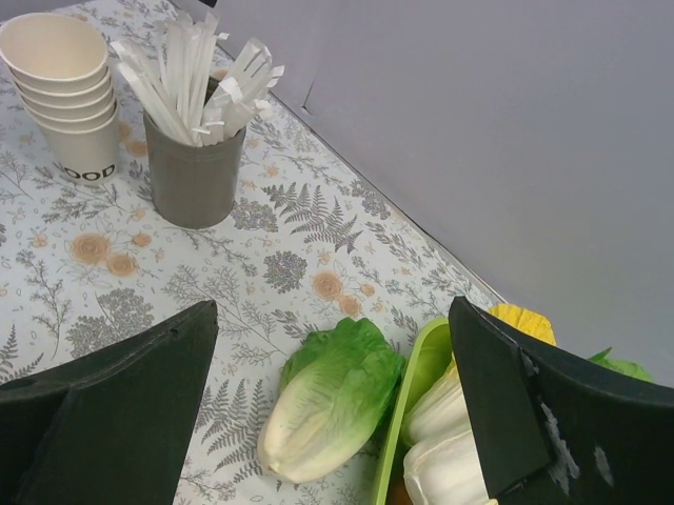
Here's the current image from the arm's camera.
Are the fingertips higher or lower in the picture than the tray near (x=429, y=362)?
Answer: higher
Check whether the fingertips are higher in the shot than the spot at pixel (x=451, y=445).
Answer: yes
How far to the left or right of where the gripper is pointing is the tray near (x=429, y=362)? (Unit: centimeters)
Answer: 12.0 centimeters right
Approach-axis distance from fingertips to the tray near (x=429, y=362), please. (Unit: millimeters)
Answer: 161 millimeters
